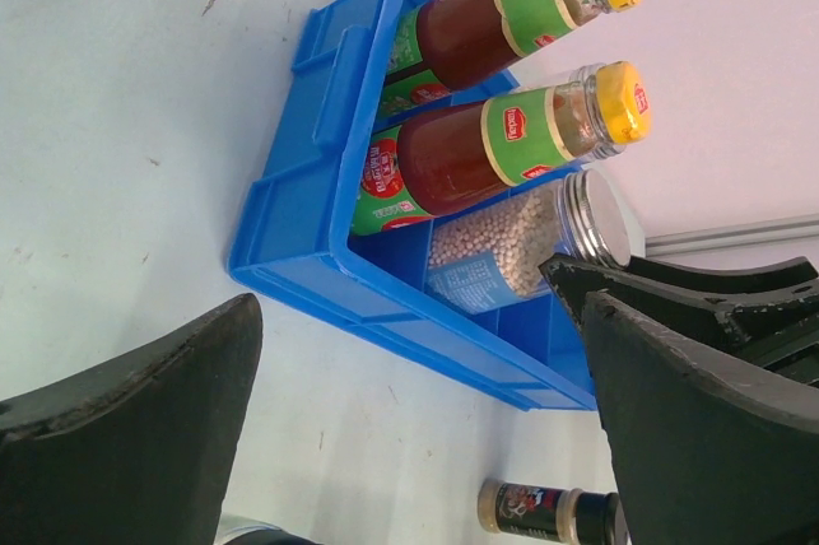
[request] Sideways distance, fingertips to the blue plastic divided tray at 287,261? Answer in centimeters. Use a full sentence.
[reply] Seen from the wrist camera, the blue plastic divided tray at 287,261 is offset from the fingertips by 6.2 centimeters left.
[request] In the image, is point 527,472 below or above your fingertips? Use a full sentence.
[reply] In the image, point 527,472 is below the fingertips.
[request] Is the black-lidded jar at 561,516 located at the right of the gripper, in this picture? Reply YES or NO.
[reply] YES.
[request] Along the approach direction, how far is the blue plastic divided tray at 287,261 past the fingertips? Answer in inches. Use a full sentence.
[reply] The axial distance from the jaws to the blue plastic divided tray at 287,261 is 2.8 inches.
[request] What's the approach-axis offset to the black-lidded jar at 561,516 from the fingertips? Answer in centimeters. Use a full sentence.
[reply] To be level with the black-lidded jar at 561,516, the gripper must still advance 1.4 centimeters.
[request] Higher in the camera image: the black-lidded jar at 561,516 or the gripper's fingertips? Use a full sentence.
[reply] In the camera image, the gripper's fingertips appear higher than the black-lidded jar at 561,516.
